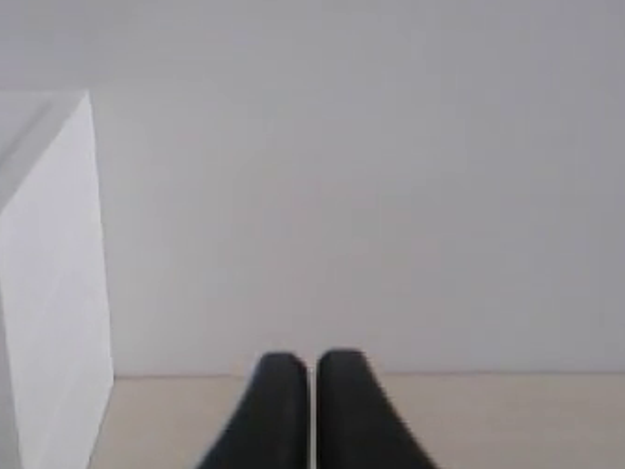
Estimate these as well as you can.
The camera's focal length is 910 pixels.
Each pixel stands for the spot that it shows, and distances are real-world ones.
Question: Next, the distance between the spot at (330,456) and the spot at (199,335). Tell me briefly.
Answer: About 65.4 cm, straight-line.

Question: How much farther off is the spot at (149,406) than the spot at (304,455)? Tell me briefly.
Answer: It's 62.7 cm deeper.

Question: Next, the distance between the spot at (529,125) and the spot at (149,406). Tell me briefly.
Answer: Somewhere around 35.7 cm.

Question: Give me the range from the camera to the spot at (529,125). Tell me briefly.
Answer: 66.0 cm.

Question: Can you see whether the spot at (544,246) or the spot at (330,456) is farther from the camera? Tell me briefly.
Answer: The more distant is the spot at (544,246).

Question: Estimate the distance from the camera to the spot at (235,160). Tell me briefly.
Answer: The camera is 67.0 cm from the spot at (235,160).

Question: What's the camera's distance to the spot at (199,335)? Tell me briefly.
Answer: I'd say 73.8 cm.

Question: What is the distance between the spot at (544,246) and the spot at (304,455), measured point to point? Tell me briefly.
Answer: 63.8 cm

